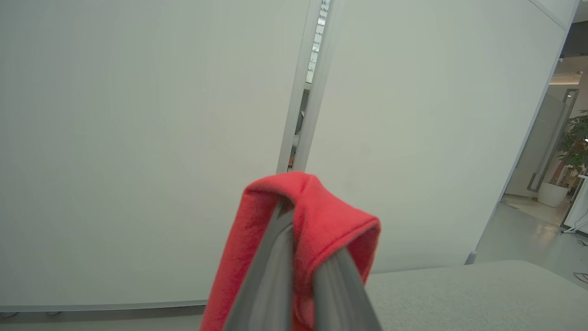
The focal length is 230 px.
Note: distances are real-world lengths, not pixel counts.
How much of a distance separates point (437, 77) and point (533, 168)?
372.0cm

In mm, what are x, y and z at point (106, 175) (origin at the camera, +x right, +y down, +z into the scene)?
(-437, 24, 523)

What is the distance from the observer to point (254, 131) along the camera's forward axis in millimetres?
605

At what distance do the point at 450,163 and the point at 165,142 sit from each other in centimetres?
94.5

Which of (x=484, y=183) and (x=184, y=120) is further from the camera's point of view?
(x=484, y=183)

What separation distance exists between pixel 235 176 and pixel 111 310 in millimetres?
562

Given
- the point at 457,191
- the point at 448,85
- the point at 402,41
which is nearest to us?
the point at 402,41

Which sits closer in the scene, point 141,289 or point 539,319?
point 539,319

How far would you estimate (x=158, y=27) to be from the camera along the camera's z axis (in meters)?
0.47

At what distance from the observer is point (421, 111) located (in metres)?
0.74

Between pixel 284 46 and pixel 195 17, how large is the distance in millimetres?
206

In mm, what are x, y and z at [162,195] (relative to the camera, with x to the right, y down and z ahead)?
(-331, 75, 576)

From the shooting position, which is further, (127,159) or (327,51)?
(327,51)

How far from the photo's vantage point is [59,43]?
0.42 m

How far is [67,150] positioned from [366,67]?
757 mm

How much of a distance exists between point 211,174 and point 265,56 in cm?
32.9

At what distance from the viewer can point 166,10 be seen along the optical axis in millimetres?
459

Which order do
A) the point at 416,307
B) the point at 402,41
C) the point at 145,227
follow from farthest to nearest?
the point at 402,41, the point at 145,227, the point at 416,307

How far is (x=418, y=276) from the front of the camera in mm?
558

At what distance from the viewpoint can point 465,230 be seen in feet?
3.24

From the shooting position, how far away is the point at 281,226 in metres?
0.08

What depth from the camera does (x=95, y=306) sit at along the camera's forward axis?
60.1 cm

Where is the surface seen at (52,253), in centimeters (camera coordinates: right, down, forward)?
(-59.2, 21.7, 53.0)
